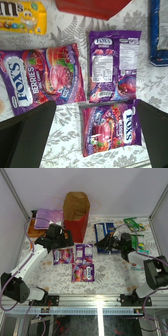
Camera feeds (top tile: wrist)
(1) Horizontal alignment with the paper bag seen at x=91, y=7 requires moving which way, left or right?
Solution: left
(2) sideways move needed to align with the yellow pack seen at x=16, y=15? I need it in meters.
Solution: left 0.145 m
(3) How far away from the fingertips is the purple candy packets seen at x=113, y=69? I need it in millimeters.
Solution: 183 mm
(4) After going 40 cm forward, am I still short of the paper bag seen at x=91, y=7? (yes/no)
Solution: no
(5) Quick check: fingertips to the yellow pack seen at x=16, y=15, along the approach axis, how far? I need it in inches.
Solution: 6.8 in
